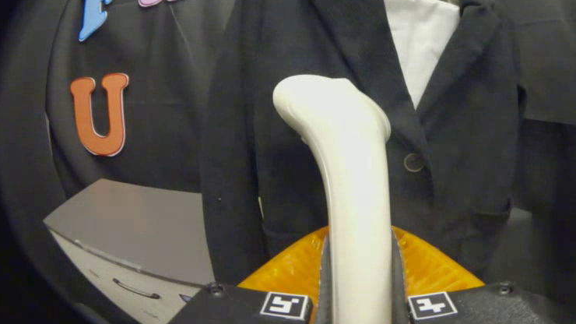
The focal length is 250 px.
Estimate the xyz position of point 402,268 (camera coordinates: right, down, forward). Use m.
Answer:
(0.044, 0.055, 0.092)

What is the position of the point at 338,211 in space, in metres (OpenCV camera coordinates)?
(0.023, 0.027, 0.114)

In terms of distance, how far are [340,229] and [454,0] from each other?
1.066 feet

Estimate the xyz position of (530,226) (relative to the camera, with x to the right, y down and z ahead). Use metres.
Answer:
(0.793, 0.313, 0.536)

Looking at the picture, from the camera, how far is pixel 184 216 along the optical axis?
1.455 ft

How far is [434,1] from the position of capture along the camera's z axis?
186mm

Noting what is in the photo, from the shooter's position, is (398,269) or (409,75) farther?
(409,75)

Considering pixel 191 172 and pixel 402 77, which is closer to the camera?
pixel 402 77

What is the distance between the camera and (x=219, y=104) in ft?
0.701

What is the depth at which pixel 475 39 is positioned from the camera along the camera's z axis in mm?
177

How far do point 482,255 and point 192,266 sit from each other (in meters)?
0.398

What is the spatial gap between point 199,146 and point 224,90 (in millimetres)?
484

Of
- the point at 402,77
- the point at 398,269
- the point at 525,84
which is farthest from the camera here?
the point at 525,84

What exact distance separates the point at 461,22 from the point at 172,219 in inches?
21.98

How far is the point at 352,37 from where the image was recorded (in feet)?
0.602

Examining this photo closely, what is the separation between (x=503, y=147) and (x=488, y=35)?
0.161m

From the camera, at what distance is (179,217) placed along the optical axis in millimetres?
434

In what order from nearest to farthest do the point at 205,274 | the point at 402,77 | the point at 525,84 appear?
the point at 402,77, the point at 205,274, the point at 525,84

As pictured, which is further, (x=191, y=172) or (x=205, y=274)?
(x=191, y=172)

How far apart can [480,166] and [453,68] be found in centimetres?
13.3

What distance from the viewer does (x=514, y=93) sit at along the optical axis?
203mm

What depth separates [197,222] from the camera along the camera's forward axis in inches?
16.86

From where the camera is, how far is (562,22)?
0.802 ft
